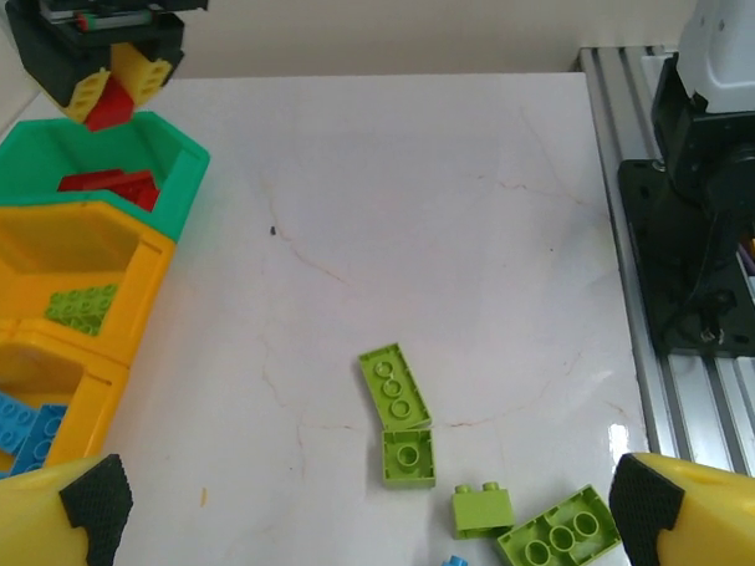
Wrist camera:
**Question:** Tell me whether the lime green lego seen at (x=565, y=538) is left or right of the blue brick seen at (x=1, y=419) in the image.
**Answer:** right

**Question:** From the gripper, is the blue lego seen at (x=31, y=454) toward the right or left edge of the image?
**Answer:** left

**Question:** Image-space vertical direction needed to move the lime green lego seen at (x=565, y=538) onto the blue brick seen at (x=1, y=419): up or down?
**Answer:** up

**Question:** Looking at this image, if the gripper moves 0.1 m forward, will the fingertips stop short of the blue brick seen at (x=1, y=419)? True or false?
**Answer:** true

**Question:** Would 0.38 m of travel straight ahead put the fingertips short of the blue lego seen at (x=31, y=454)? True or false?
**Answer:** false

